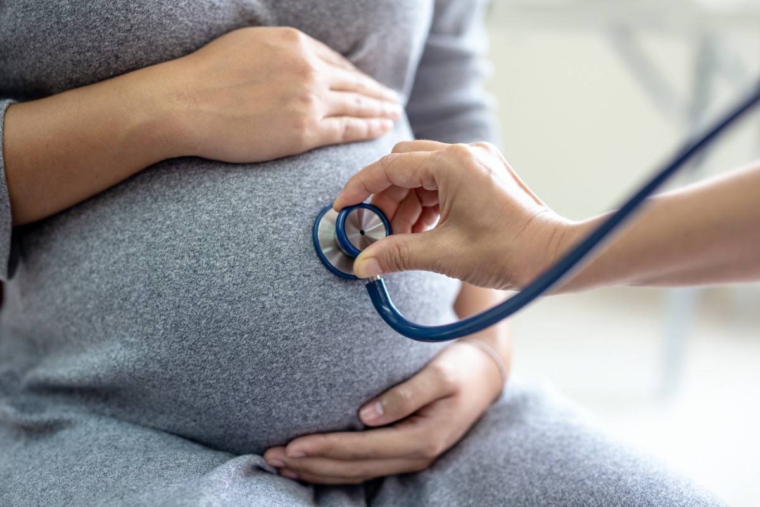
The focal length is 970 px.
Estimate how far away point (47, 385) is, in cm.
61.0
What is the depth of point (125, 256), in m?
0.571
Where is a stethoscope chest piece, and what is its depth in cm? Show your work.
Location: (347, 236)
Endpoints: (319, 259), (379, 209)
Span in pixels = sqrt((379 - 319)**2 + (259 - 209)**2) = 78 px
Real span ~ 4.6 cm
Distance = focal length * real span / span in pixels = 970 * 4.6 / 78 = 57.2 cm
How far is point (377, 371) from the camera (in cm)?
59.1
